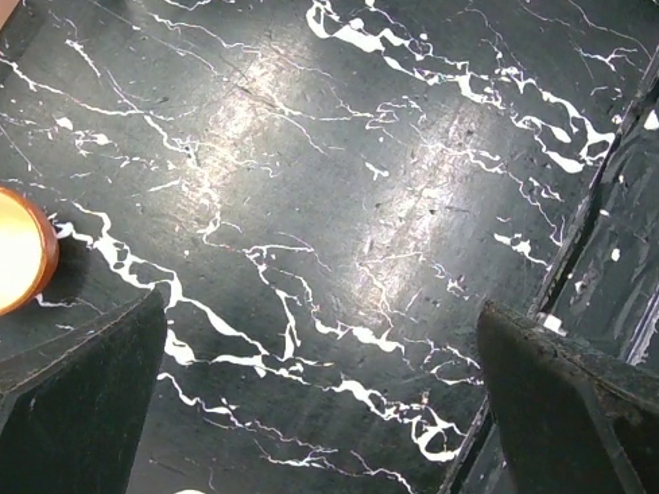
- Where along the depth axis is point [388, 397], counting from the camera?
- 0.327 m
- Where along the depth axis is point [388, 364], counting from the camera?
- 0.327 m
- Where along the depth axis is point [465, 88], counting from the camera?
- 0.336 m
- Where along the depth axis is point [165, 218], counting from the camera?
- 0.308 m
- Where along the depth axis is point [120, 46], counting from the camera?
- 0.305 m
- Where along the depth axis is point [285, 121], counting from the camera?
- 0.319 m
